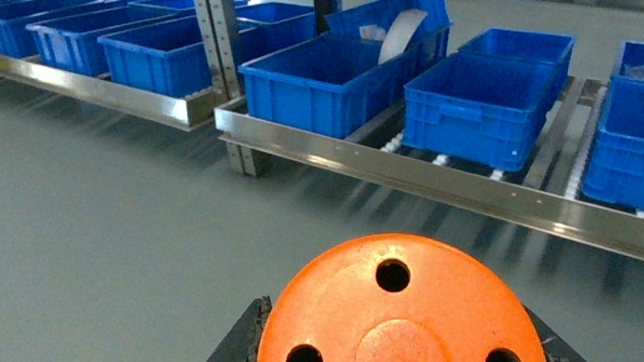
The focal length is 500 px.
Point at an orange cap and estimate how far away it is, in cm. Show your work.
Location: (402, 357)
Endpoints: (260, 348), (542, 348)
Span in pixels = 542 − 260 = 282 px
True span ≈ 4.2 cm
Distance from the camera = focal length × true span / span in pixels = 500 × 4.2 / 282 = 7.4 cm
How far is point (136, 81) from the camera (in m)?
1.777
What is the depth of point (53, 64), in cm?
202.7
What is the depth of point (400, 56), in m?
1.565
